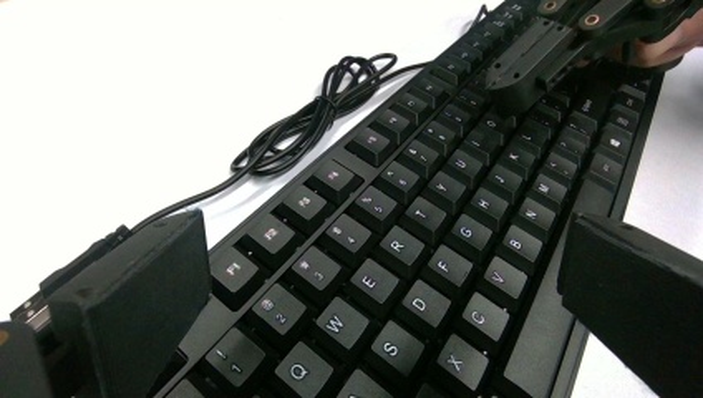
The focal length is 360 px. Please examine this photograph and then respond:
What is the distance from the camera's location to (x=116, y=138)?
0.19 metres

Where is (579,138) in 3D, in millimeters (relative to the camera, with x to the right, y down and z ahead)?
(123, -32, 191)

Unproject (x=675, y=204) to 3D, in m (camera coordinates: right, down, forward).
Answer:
(0.177, 0.004, 0.193)

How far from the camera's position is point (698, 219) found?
18.8 centimetres

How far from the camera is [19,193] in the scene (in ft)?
0.53

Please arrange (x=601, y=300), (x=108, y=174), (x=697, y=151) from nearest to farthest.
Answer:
(x=601, y=300) < (x=108, y=174) < (x=697, y=151)

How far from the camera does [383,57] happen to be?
0.780 ft

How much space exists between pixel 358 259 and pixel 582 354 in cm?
8.6

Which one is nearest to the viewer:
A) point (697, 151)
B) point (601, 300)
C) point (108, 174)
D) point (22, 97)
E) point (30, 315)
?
point (601, 300)

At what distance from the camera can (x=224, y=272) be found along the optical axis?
0.12 m

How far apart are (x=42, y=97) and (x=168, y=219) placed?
0.604ft

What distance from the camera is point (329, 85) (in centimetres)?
22.2

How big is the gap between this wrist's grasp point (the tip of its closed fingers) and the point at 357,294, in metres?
0.03

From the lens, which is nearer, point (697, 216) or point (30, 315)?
point (30, 315)

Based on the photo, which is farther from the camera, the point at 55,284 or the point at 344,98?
the point at 344,98

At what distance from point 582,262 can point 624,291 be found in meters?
0.01

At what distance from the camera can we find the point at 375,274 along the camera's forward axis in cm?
13.0

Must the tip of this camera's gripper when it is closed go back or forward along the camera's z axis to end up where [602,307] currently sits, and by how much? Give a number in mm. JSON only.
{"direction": "back", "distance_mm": 39}

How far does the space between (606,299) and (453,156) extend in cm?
10.6

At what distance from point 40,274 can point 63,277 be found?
0.86 inches

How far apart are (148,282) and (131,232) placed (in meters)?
0.08

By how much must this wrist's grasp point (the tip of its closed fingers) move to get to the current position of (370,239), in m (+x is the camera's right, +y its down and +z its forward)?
(-0.003, 0.009, 0.027)

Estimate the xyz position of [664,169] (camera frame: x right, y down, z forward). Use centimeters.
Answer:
(18.6, -1.7, 21.0)

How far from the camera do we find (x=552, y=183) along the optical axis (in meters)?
0.17

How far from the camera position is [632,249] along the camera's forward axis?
67 millimetres

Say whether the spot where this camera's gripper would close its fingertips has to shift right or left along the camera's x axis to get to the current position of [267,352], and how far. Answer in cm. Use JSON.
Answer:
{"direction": "left", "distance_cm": 3.6}

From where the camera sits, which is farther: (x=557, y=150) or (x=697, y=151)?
(x=697, y=151)
